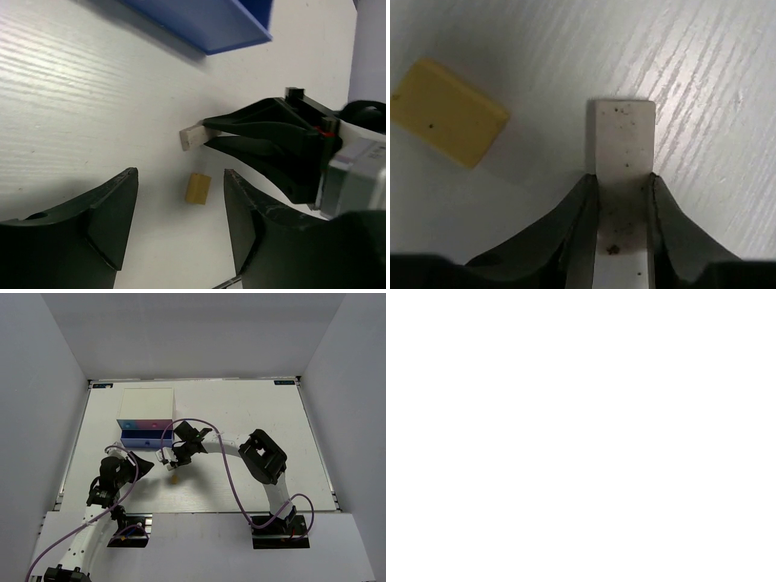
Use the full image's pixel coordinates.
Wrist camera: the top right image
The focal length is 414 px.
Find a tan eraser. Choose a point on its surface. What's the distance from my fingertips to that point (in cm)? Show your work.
Where the fingertips would meet: at (623, 185), depth ≈ 14.9 cm
Tan eraser: at (445, 112), depth ≈ 12.8 cm
Forward = object depth − fingertip depth = 12.8 − 14.9 = -2.1 cm
Right of the fingertips ≈ -5.5 cm
Down from the fingertips ≈ -2.5 cm
Distance = √(forward² + right² + down²) = √((-2.1)² + (-5.5)² + (-2.5)²) = 6.4 cm
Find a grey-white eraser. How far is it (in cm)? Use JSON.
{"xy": [624, 144], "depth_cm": 14.4}
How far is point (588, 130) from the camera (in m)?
0.148
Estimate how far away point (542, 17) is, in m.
0.140
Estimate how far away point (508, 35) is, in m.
0.139
